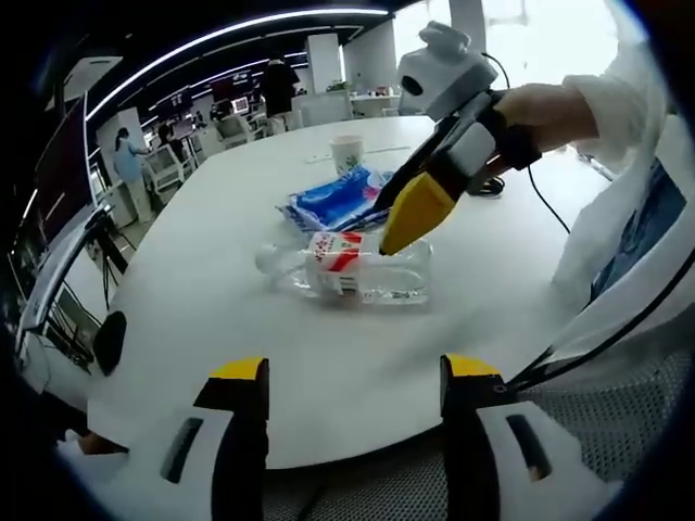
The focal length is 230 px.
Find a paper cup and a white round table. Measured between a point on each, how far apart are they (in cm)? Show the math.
Paper cup: at (348, 153), depth ≈ 37.6 cm
White round table: at (217, 293), depth ≈ 24.0 cm
Difference in the image plane ≈ 27.5 cm
Depth difference = 37.6 − 24.0 = 13.6 cm
Total distance = √(difference in the image plane² + depth difference²) = √(27.5² + 13.6²) = 30.7 cm
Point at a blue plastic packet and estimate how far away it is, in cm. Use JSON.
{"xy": [337, 200], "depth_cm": 31.0}
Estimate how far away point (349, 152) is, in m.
0.37
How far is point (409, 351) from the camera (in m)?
0.18
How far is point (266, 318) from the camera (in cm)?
21.1
